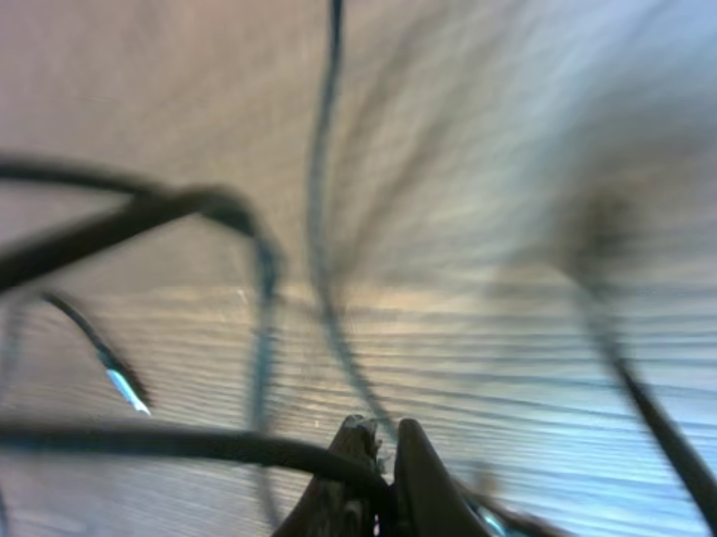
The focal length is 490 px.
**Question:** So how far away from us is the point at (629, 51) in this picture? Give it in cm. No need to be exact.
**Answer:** 13 centimetres

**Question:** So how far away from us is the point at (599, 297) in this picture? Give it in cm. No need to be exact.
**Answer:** 14 centimetres

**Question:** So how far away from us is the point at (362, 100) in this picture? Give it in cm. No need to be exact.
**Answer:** 17 centimetres

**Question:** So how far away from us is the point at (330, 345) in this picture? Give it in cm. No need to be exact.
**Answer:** 20 centimetres

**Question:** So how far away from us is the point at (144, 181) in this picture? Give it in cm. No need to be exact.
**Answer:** 24 centimetres

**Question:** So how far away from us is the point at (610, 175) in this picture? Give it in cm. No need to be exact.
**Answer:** 14 centimetres

